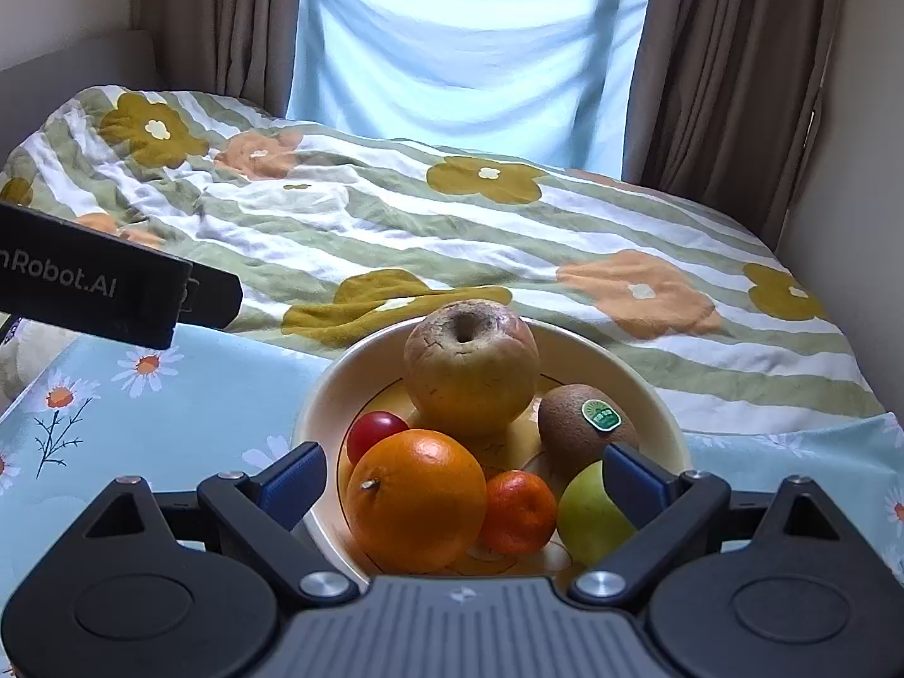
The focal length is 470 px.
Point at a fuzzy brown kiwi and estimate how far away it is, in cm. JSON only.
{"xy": [584, 428], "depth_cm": 22.5}
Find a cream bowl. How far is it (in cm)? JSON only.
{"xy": [646, 409], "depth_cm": 25.2}
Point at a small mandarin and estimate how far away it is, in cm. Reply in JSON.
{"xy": [516, 512], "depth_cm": 19.2}
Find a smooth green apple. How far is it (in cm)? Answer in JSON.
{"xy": [591, 517], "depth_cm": 17.8}
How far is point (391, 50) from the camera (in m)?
1.309
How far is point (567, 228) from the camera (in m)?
0.908
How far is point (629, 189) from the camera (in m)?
1.122
